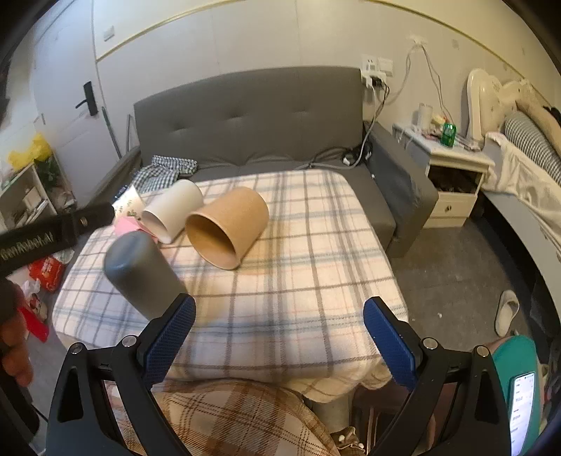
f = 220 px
the camera and point (379, 179) less than 2 m apart? True or false?
=> True.
I want to know how far point (309, 326) is from point (379, 179). Measure in meters.
=> Close to 0.740 m.
Give an estimate of the distance between point (250, 308) and point (420, 143). Measure in meters.
=> About 0.945 m apart.
